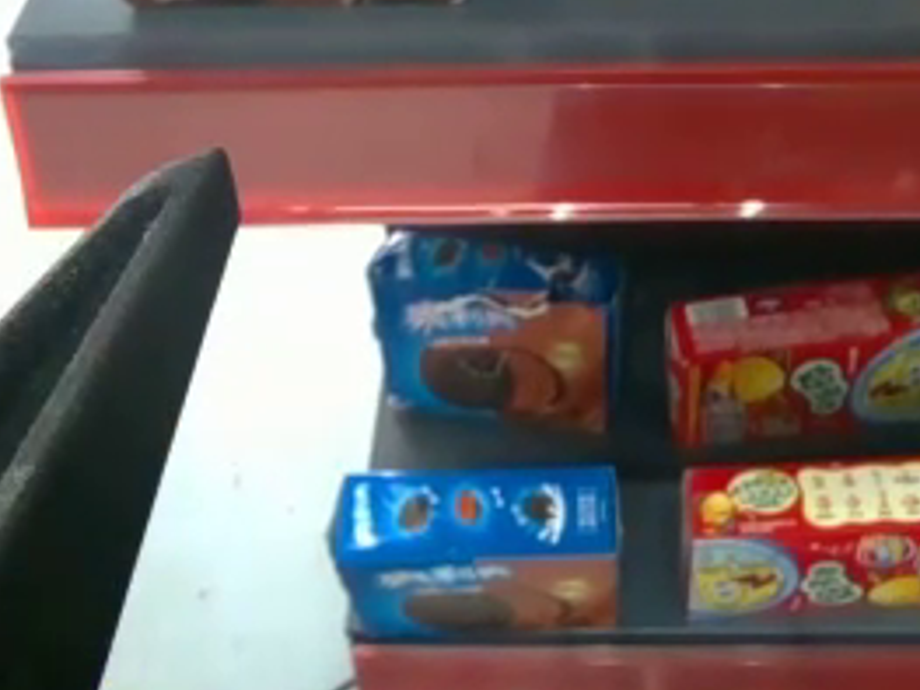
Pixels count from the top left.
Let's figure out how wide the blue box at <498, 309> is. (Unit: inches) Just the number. 5.1
